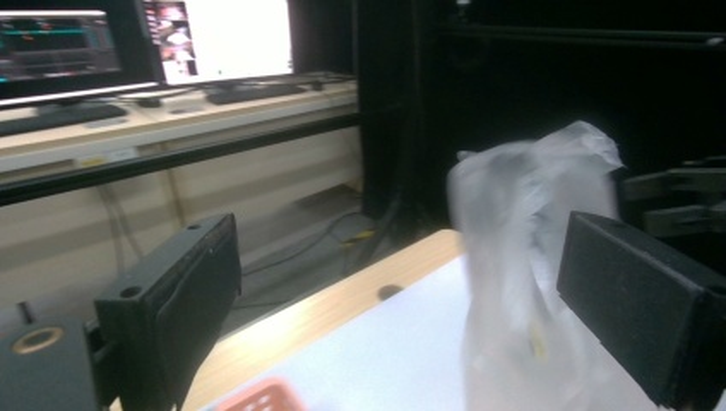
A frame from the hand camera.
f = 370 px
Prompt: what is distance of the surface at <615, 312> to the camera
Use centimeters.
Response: In camera coordinates, the surface at <615, 312> has a depth of 7.8 centimeters.

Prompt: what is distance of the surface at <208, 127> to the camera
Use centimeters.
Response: In camera coordinates, the surface at <208, 127> has a depth of 140.2 centimeters.

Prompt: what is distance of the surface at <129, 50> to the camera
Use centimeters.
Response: In camera coordinates, the surface at <129, 50> has a depth of 146.4 centimeters.

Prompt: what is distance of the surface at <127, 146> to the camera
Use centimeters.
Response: In camera coordinates, the surface at <127, 146> has a depth of 124.3 centimeters.

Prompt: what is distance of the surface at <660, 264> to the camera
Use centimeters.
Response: In camera coordinates, the surface at <660, 264> has a depth of 6.8 centimeters.

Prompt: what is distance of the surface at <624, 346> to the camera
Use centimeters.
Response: In camera coordinates, the surface at <624, 346> has a depth of 7.6 centimeters.

